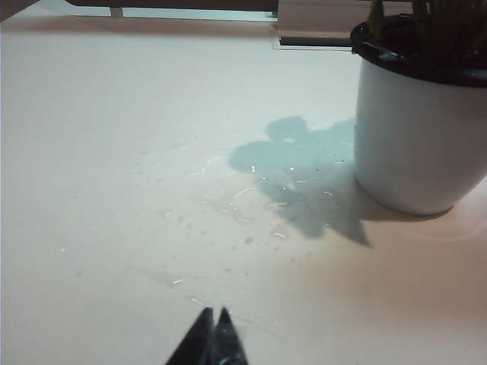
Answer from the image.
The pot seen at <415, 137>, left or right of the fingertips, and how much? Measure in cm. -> Right 11.9 centimeters
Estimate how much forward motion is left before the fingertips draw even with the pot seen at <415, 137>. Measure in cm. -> 15.7 centimeters
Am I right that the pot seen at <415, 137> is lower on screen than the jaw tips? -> No
